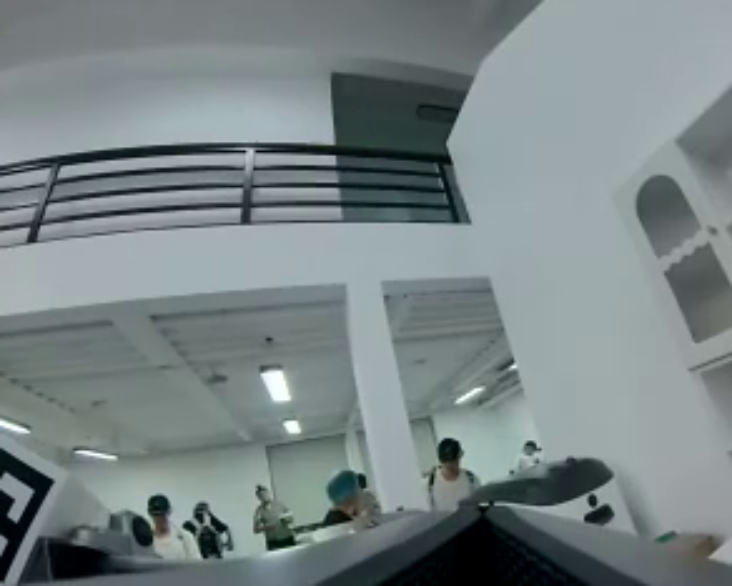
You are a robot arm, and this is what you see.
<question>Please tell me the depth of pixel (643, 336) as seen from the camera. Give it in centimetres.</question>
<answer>It's about 118.4 centimetres away.</answer>
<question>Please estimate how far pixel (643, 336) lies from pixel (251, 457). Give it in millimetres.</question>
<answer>It comes to 6217 millimetres.</answer>
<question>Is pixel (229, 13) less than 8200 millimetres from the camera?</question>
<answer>Yes.</answer>
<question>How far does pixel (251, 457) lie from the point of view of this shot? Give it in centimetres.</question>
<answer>Depth: 605.6 centimetres.</answer>
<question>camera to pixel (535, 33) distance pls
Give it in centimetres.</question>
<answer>Roughly 179.6 centimetres from the viewpoint.</answer>
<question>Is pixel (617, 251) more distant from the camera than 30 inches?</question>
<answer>Yes.</answer>
